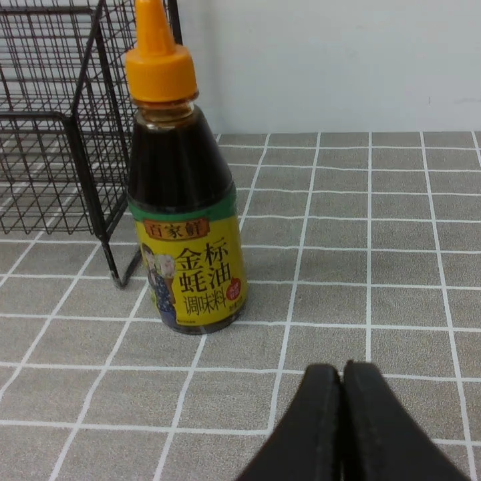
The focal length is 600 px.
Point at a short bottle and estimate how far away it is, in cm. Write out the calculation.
Position in the image: (180, 176)
Endpoints: (129, 172), (223, 159)
Size in pixels = √((223 − 129)² + (172 − 159)²) = 95 px
True size ≈ 5.0 cm
Distance = focal length × true size / size in pixels = 600 × 5.0 / 95 = 31.6 cm
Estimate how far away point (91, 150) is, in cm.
51.8
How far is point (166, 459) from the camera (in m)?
0.301
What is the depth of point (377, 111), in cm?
60.7
